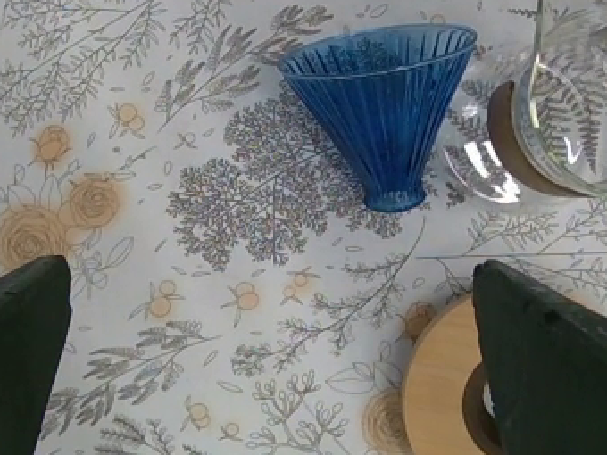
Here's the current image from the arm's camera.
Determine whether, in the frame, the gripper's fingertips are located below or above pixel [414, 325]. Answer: above
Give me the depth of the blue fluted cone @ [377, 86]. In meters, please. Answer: 0.300
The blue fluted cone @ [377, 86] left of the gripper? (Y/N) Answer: N
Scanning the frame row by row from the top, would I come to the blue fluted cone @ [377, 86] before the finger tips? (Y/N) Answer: Y
